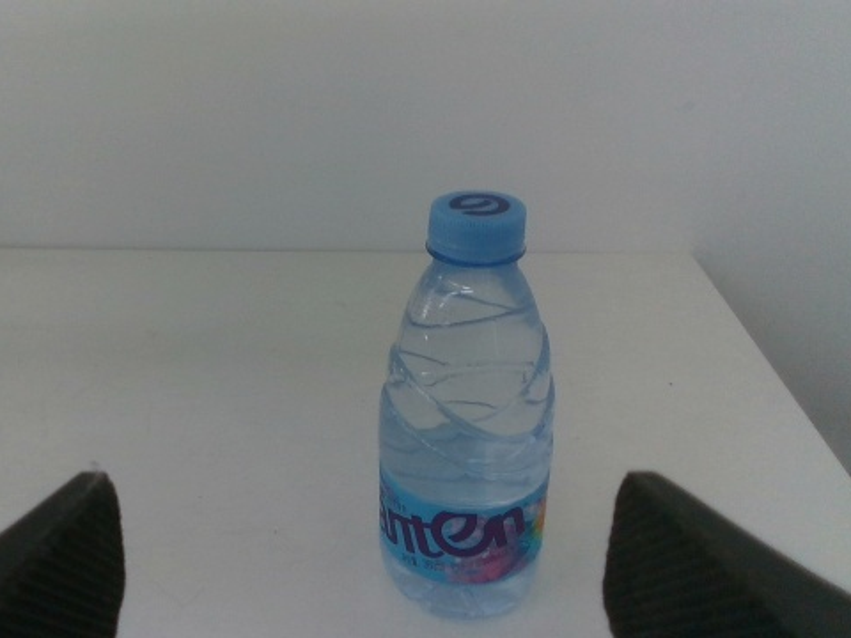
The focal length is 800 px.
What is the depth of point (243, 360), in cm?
49.5
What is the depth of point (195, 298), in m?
0.572
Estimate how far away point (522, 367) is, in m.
0.262
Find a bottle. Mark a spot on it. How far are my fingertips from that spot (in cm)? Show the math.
Where the fingertips would meet: pixel (367, 532), depth ≈ 11.9 cm
Bottle: pixel (470, 389), depth ≈ 26.2 cm
Ahead = object depth − fingertip depth = 26.2 − 11.9 = 14.3 cm
Right of the fingertips ≈ 4.2 cm
Down from the fingertips ≈ -0.9 cm
Distance = √(ahead² + right² + down²) = √(14.3² + 4.2² + (-0.9)²) = 14.9 cm
